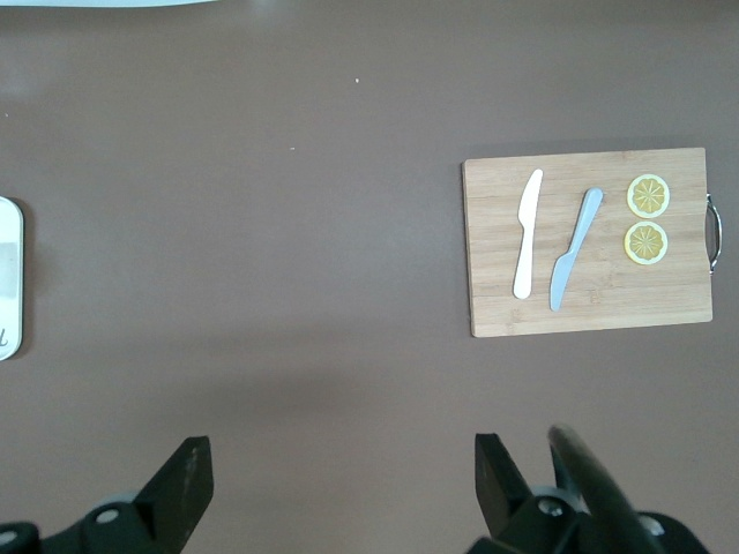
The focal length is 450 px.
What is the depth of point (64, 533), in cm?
10.3
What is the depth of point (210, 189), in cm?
59.9
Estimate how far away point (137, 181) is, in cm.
59.7
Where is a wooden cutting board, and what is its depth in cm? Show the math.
Location: (612, 293)
Edges: (468, 248), (704, 235)
Apparent size = √((704 − 468)² + (248 − 235)²) = 236 px
Actual size ≈ 32.4 cm
Depth = focal length × actual size / apparent size = 450 × 32.4 / 236 = 61.8 cm
